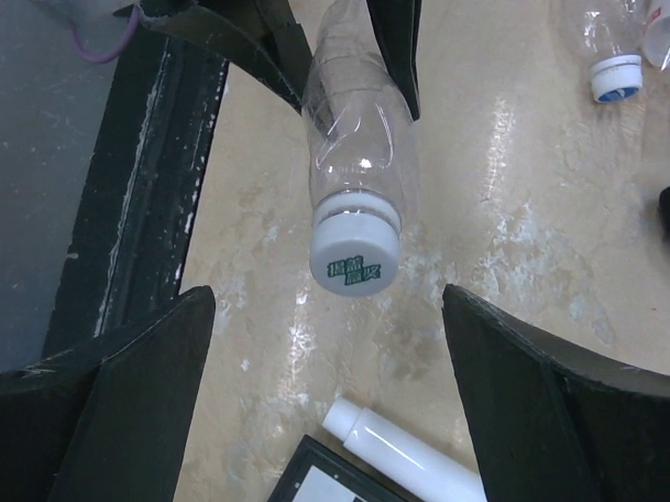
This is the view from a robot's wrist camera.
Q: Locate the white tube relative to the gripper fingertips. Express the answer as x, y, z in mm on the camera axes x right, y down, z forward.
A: (60, 131, 136)
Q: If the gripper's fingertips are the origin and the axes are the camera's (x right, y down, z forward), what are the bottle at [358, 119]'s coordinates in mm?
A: (11, -64, 11)
